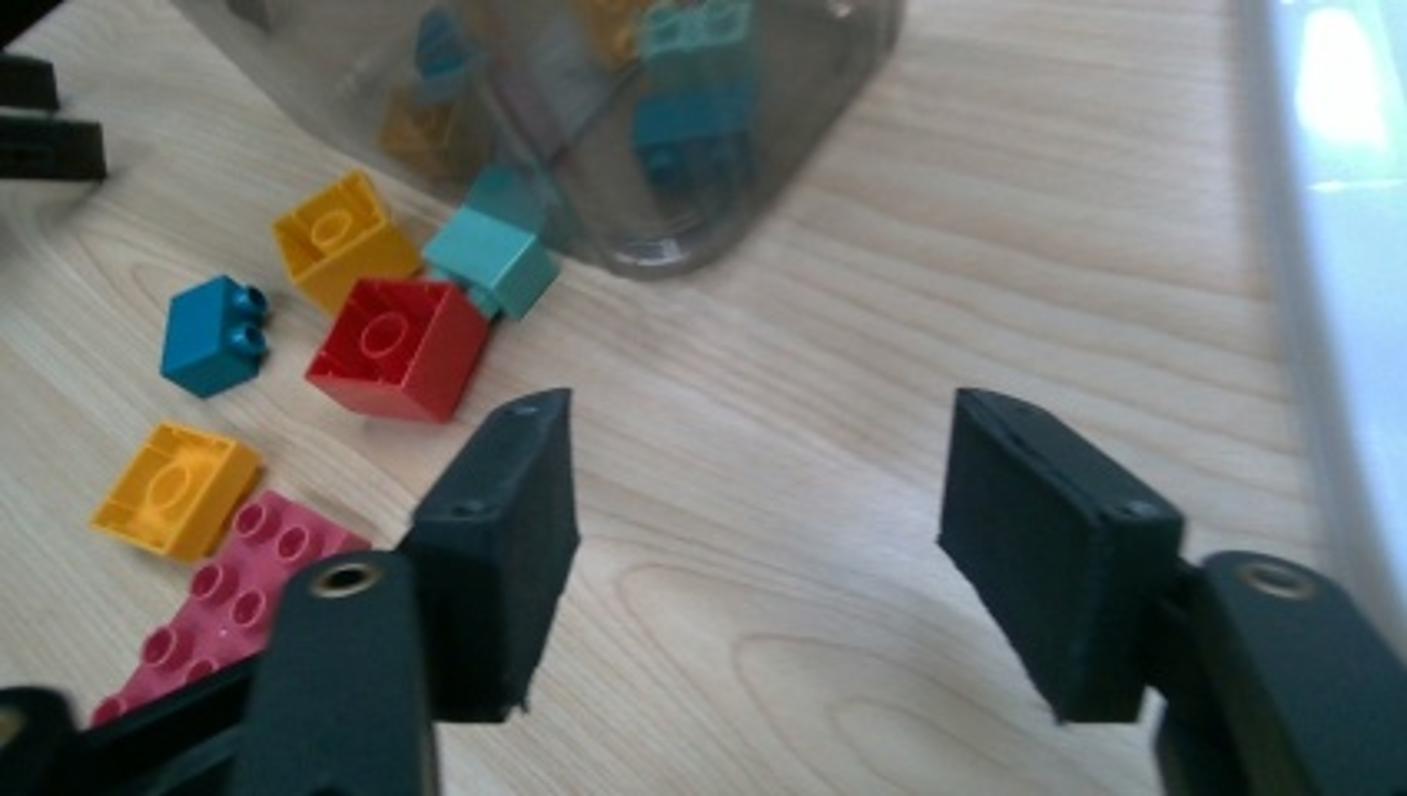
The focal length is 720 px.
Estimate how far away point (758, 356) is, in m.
0.174
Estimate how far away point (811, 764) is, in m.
0.128
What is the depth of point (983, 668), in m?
0.129
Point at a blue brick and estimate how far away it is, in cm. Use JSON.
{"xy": [214, 353], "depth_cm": 20.3}
